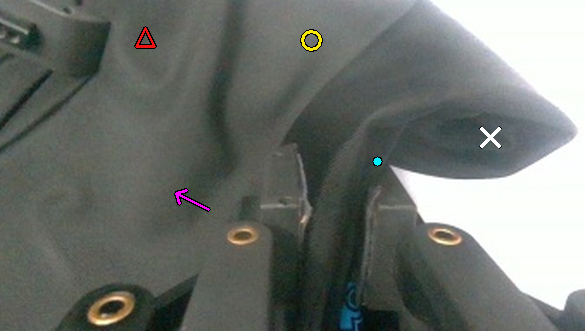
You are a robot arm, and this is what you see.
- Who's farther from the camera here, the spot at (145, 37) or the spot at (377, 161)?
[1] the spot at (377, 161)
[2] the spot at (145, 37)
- 2
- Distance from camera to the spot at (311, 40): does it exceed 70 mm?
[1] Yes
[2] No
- 1
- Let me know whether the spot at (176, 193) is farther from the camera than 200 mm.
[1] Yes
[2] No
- 2
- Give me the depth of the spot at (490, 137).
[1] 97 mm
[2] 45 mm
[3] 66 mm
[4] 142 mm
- 1
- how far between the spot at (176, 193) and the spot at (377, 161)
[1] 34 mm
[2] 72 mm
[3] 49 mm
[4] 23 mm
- 2
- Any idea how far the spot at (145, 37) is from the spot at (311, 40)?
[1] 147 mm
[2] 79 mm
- 2
